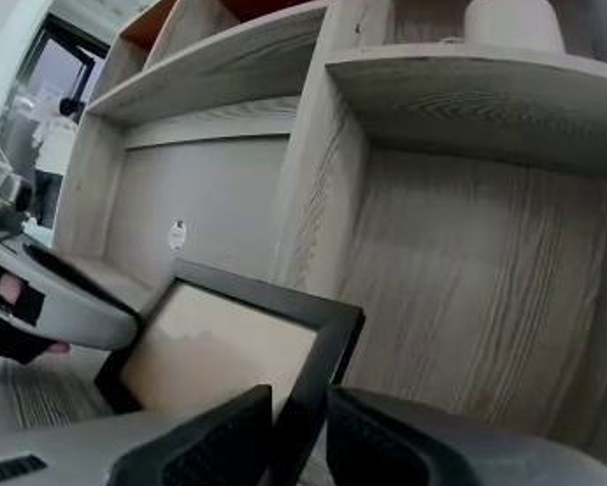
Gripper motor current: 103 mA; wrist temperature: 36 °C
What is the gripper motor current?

103 mA

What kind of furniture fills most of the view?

A wood-grain shelving unit with open compartments fills most of the view.

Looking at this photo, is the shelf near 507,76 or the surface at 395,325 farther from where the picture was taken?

The surface at 395,325

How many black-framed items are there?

There is one black-framed item.

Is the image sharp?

No, it looks rather soft and slightly blurry.

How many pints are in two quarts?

Four pints

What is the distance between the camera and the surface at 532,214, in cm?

~19.6 centimeters

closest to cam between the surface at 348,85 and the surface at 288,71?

The surface at 348,85

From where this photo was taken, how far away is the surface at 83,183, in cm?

~50.4 centimeters

